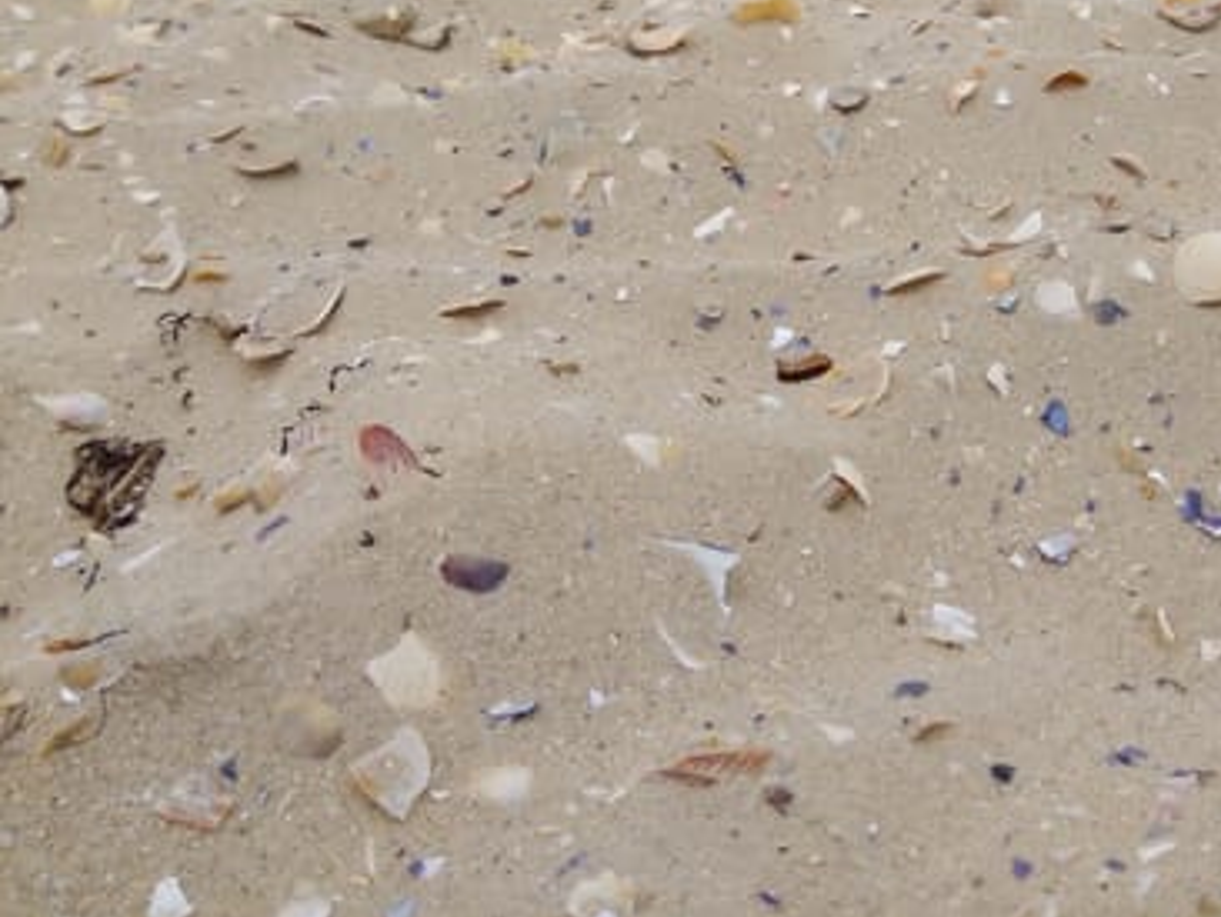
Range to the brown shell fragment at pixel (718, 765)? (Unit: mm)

663 mm.

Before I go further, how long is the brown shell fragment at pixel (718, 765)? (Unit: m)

0.033 m.

